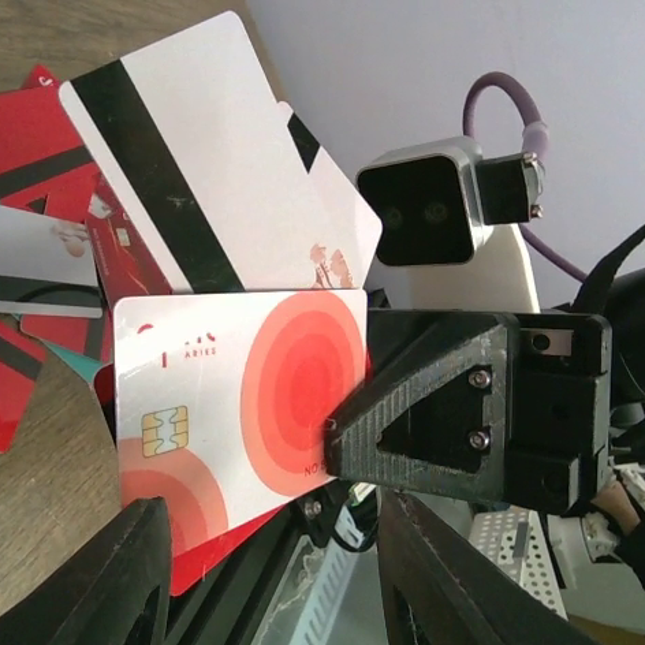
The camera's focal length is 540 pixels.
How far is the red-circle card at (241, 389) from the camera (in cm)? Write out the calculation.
Physical size ~ 5.3 cm
Opposite edges: (238, 294), (247, 521)
Size in the image = sqrt((247 - 238)**2 + (521 - 294)**2) = 227 px
Distance from the camera = focal length * physical size / size in the image = 540 * 5.3 / 227 = 12.6 cm
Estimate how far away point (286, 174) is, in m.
0.136
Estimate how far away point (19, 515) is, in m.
0.226
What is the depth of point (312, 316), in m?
0.140
